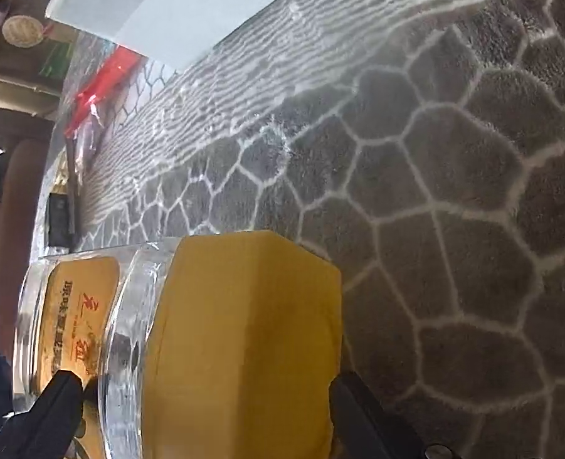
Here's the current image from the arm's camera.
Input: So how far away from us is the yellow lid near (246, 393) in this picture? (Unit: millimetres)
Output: It's 87 mm away.
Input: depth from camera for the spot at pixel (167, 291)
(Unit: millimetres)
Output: Approximately 105 mm.
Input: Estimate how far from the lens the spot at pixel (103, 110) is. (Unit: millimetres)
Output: Looks like 353 mm.
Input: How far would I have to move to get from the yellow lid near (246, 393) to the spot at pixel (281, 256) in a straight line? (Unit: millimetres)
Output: They're about 38 mm apart.
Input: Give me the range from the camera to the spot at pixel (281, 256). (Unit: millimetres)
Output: Roughly 106 mm.
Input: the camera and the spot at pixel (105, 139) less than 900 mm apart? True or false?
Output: True
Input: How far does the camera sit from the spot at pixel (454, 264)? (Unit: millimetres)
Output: The depth is 107 mm.
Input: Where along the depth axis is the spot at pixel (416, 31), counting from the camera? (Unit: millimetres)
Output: That's 130 mm.
